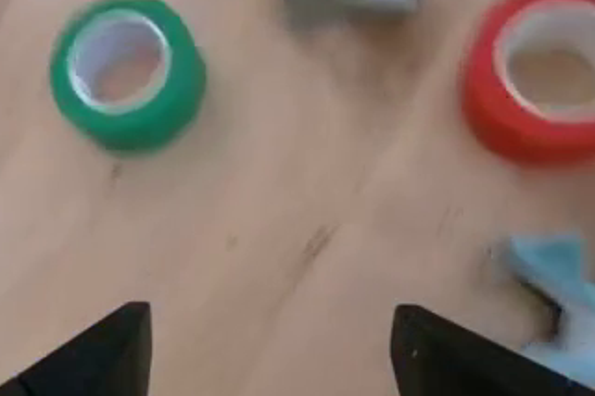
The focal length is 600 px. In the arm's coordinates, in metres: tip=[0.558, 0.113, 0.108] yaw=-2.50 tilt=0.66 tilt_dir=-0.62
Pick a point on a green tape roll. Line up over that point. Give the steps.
Green tape roll: at (126, 24)
Going straight down, the gripper lands at: (323, 365)
Error right in the image: about -0.071 m
Error up in the image: about 0.133 m
Image right, in the arm's axes = (cos(yaw), sin(yaw)) = (cos(-2.50), sin(-2.50)) = (-0.801, -0.598)
Image up, in the arm's axes = (-sin(yaw), cos(yaw)) = (0.598, -0.801)
Move = error right * image right + error up * image up = -0.071 * (-0.801, -0.598) + 0.133 * (0.598, -0.801) = (0.136, -0.064) m
Goal = tip + move = (0.558, 0.113) + (0.136, -0.064) = (0.694, 0.049) m
Distance to move = sqrt(0.136^2 + (-0.064)^2) = 0.150 m
Lined up already (within 0.02 m)? 0.150 >= 0.02, so no
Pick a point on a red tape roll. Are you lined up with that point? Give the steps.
Red tape roll: at (581, 17)
Going straight down, the gripper lands at: (323, 365)
Error right in the image: about 0.093 m
Error up in the image: about 0.114 m
Image right, in the arm's axes = (cos(yaw), sin(yaw)) = (cos(-2.50), sin(-2.50)) = (-0.801, -0.598)
Image up, in the arm's axes = (-sin(yaw), cos(yaw)) = (0.598, -0.801)
Move = error right * image right + error up * image up = 0.093 * (-0.801, -0.598) + 0.114 * (0.598, -0.801) = (-0.006, -0.147) m
Goal = tip + move = (0.558, 0.113) + (-0.006, -0.147) = (0.552, -0.034) m
Distance to move = sqrt((-0.006)^2 + (-0.147)^2) = 0.147 m
Lined up (within 0.02 m)? 0.147 >= 0.02, so no
